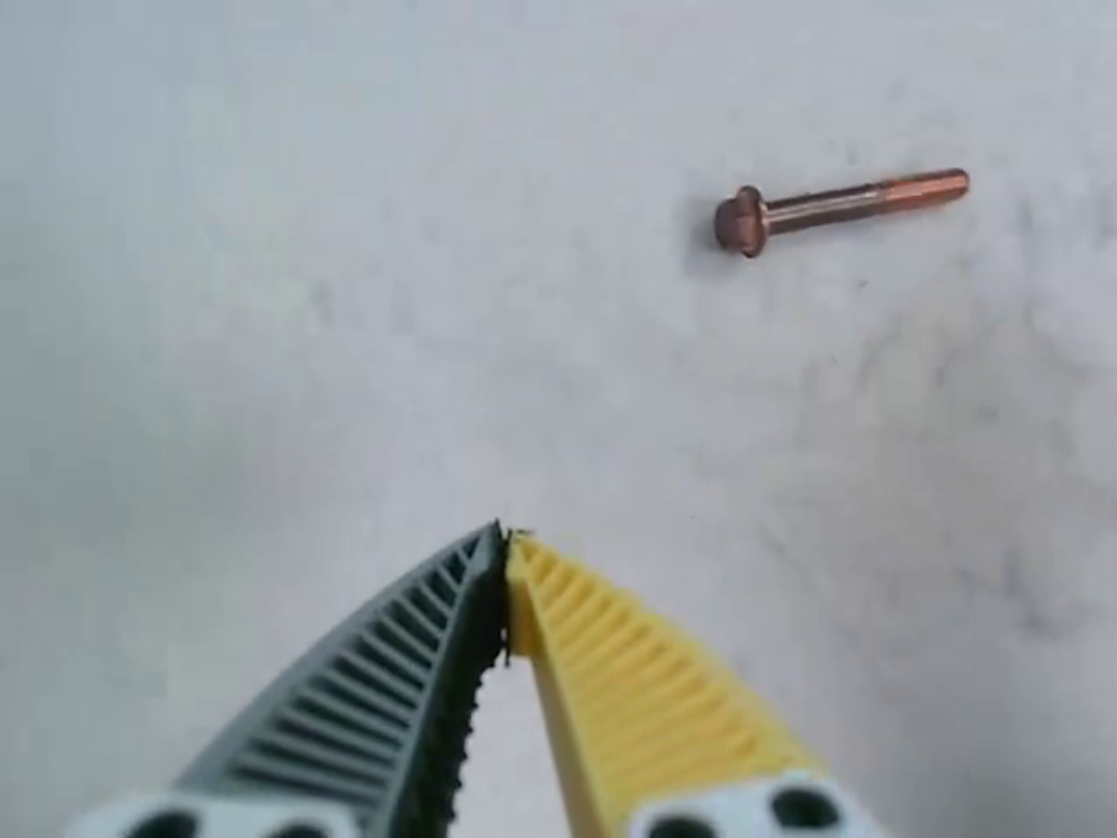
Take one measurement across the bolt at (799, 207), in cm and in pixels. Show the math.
True size ≈ 6.7 cm
Opposite edges: (713, 232), (922, 173)
Apparent size = √((922 − 713)² + (232 − 173)²) = 217 px
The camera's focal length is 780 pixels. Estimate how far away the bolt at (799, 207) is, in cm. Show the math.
Distance = focal length × true size / apparent size = 780 × 6.7 / 217 = 24.1 cm
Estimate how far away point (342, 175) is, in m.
0.243
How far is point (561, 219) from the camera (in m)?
0.241
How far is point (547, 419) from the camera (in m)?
0.228
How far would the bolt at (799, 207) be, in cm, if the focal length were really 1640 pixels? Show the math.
Distance = focal length × true size / apparent size = 1640 × 6.7 / 217 = 50.6 cm
